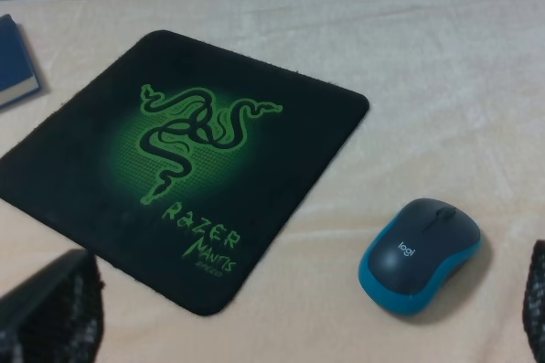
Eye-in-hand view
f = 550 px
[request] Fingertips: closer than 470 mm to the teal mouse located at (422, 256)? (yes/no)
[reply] yes
